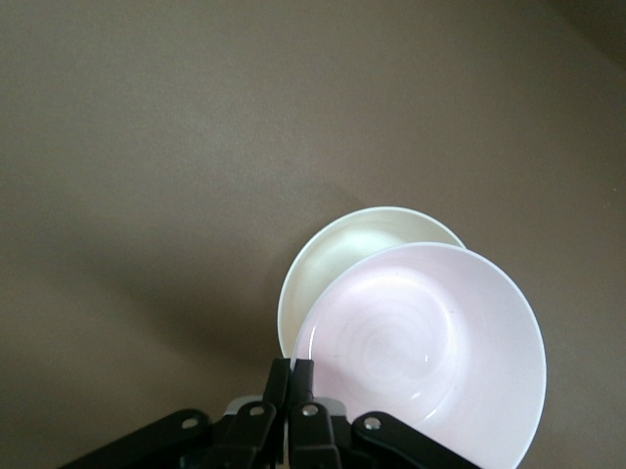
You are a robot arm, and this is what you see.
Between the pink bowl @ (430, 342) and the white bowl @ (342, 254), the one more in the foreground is the pink bowl.
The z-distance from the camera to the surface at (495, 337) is 18 cm.
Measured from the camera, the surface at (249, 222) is 23 cm away.
